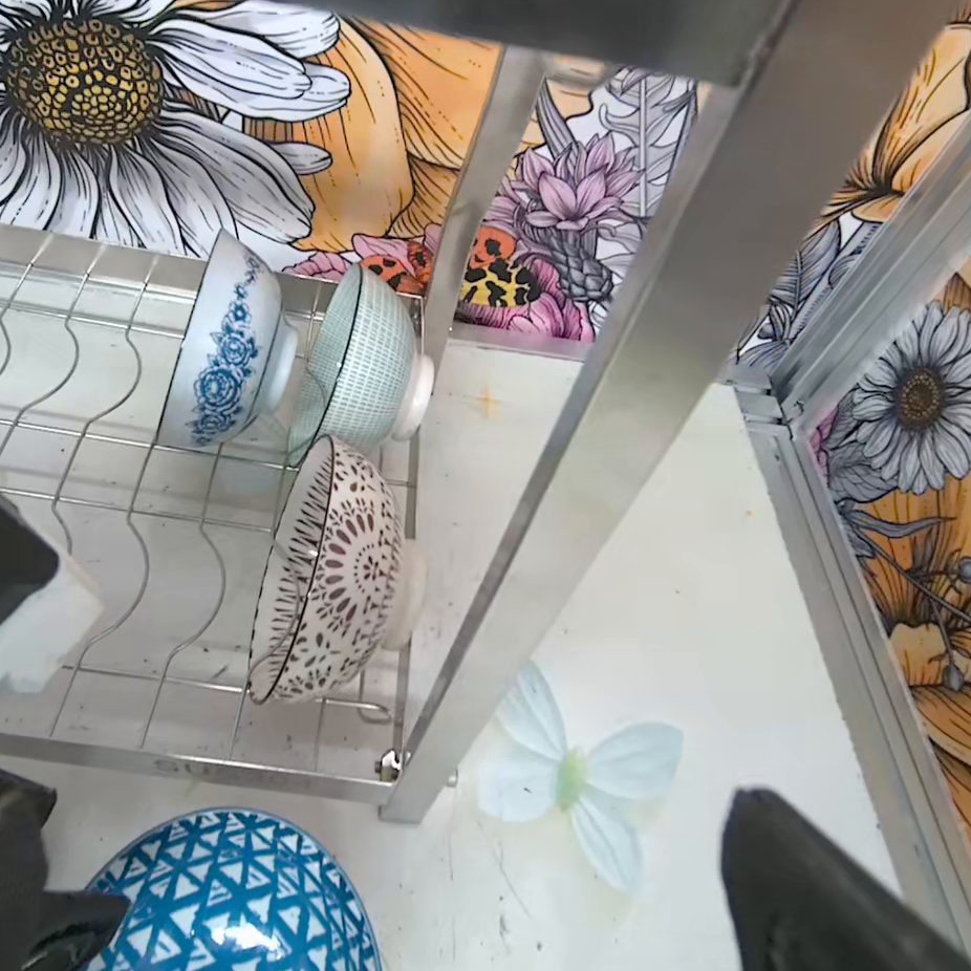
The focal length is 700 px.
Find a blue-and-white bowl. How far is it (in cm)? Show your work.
Location: (238, 350)
Endpoints: (206, 448), (265, 266)
Span in the image = √((265 − 206)² + (448 − 266)²) = 191 px
Real span ≈ 9.5 cm
Distance from the camera = focal length × real span ÷ span in the image = 700 × 9.5 ÷ 191 = 34.8 cm
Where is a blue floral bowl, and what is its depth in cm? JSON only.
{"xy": [245, 935], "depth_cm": 24.6}
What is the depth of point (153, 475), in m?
0.434
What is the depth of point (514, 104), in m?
0.292
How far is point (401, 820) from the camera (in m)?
0.332
